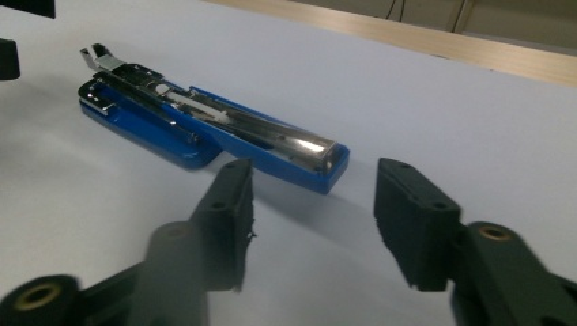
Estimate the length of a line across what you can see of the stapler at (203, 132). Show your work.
Actual size ≈ 4.7 cm
Opposite edges: (188, 168), (218, 97)
Size in pixels = sqrt((218 - 188)^2 + (168 - 97)^2) = 77 px
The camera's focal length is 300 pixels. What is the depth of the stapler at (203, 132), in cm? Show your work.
Depth = focal length * actual size / size in pixels = 300 * 4.7 / 77 = 18.3 cm
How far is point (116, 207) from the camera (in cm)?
16.7
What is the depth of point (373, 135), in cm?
19.6
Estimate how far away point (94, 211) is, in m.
0.166
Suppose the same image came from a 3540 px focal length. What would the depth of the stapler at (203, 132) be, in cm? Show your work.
Depth = focal length * actual size / size in pixels = 3540 * 4.7 / 77 = 216.1 cm
